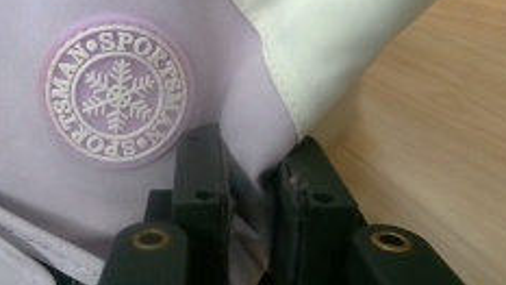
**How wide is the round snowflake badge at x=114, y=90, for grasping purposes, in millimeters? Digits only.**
27

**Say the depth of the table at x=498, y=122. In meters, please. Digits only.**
0.261

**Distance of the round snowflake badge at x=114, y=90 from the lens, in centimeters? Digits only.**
8.9

